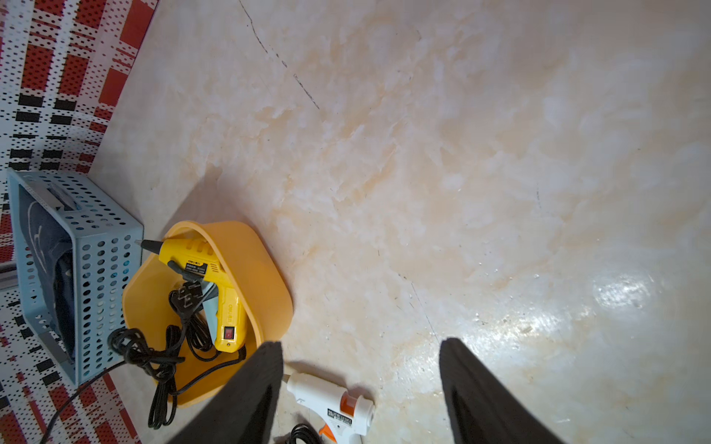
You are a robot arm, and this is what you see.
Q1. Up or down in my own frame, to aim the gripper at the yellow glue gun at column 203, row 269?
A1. down

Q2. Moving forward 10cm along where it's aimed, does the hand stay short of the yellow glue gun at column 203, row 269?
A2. yep

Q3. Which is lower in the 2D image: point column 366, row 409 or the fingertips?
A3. point column 366, row 409

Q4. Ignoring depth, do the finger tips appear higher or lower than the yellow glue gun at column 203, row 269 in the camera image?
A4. lower

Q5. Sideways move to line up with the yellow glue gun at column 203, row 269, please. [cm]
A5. left 16.5cm

